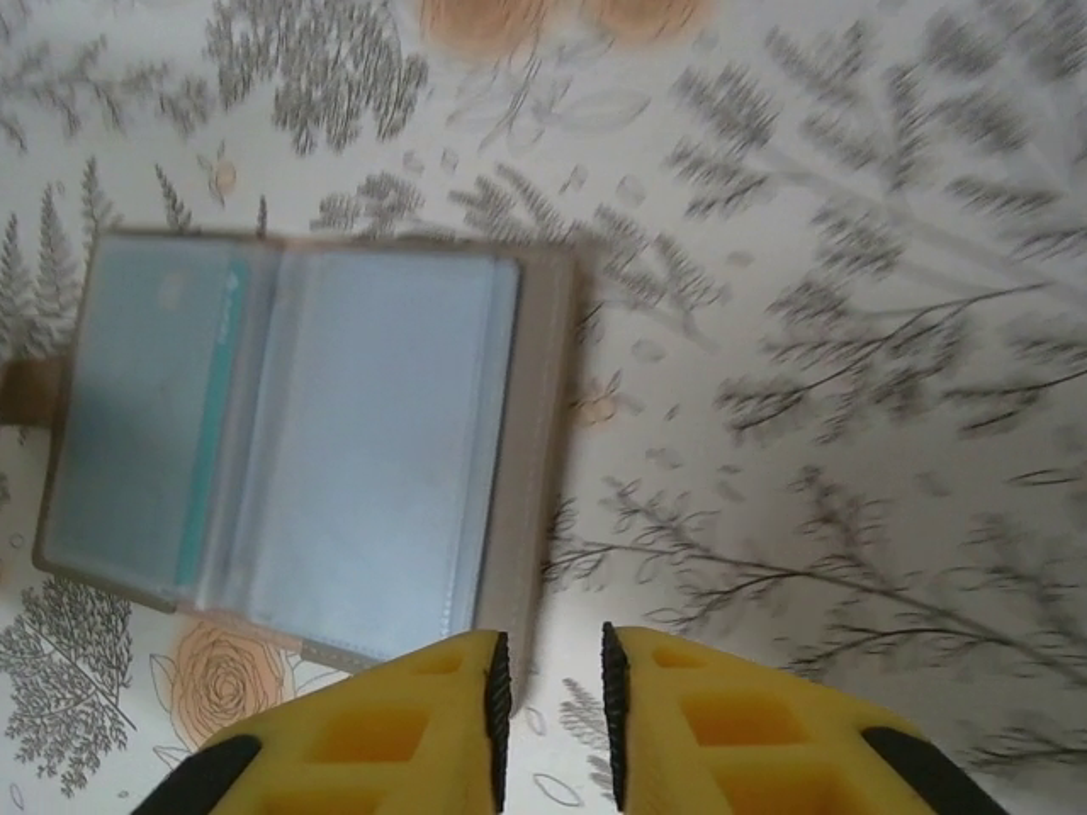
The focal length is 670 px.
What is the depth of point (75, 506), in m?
0.181
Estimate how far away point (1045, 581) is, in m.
0.118
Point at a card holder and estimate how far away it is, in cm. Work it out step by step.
Pixel: (303, 425)
Edges: (281, 632), (325, 244)
Size in pixels = sqrt((325 - 281)**2 + (632 - 244)**2) = 390 px
True size ~ 9.8 cm
Depth = focal length * true size / size in pixels = 670 * 9.8 / 390 = 16.8 cm
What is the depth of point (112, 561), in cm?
17.5
